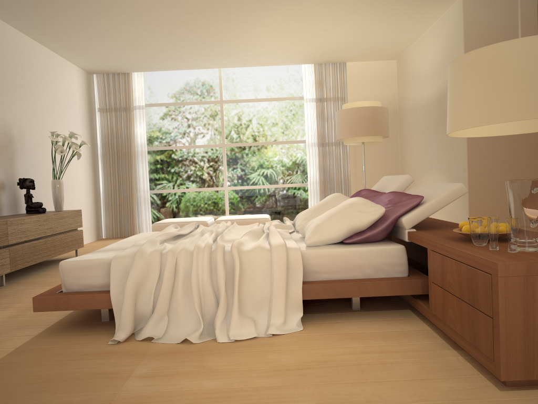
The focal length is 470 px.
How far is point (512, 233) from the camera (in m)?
2.093
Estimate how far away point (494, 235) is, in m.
2.182
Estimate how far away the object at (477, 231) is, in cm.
236.4
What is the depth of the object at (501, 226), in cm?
259.9
